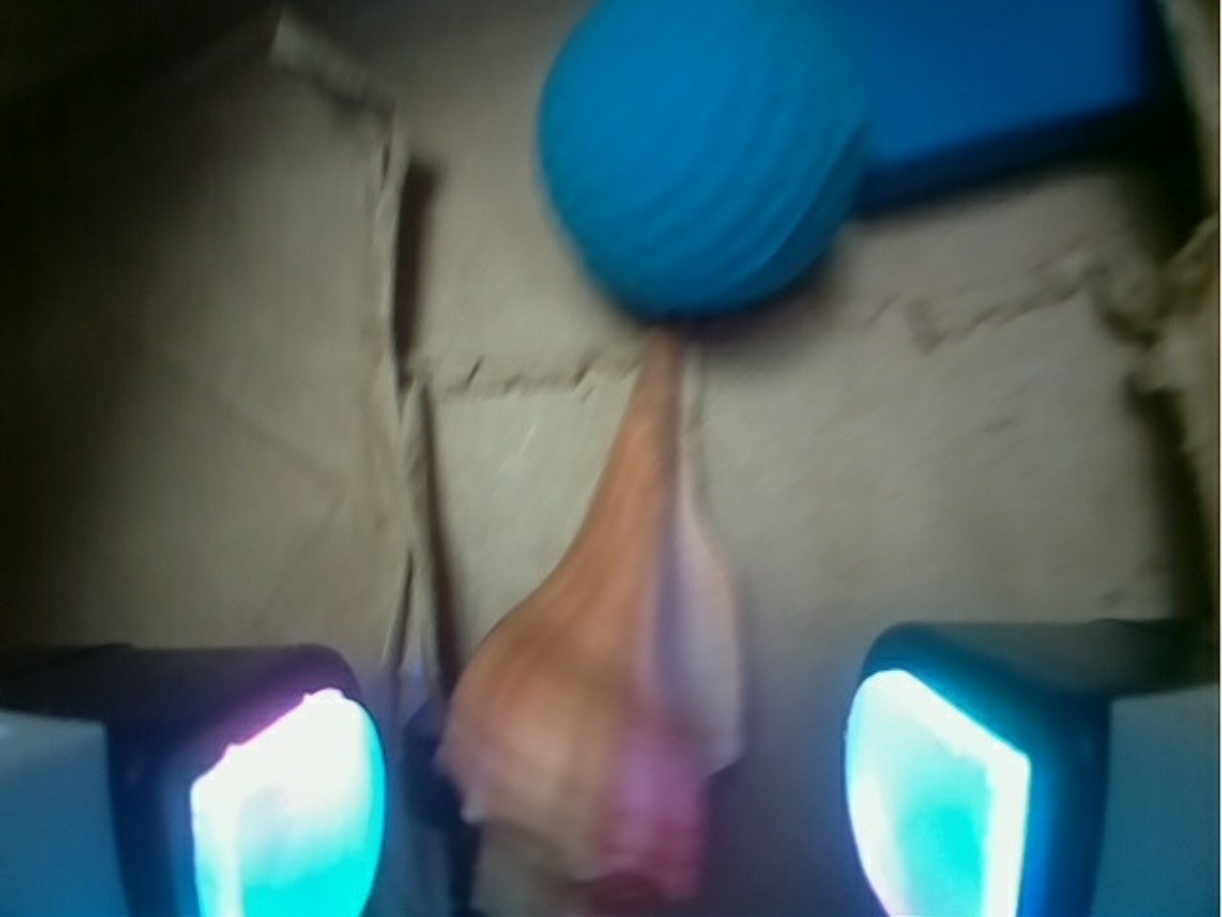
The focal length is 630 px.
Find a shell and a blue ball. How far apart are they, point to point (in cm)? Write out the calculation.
Shell: at (596, 711), depth ≈ 6.6 cm
Blue ball: at (701, 123), depth ≈ 7.1 cm
Gap in the image plane ≈ 6.7 cm
Depth gap = 7.1 − 6.6 = 0.5 cm
Distance = √(gap in the image plane² + depth gap²) = √(6.7² + 0.5²) = 6.7 cm
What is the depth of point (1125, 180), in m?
0.084
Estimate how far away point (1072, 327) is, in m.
0.086
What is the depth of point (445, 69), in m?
0.102
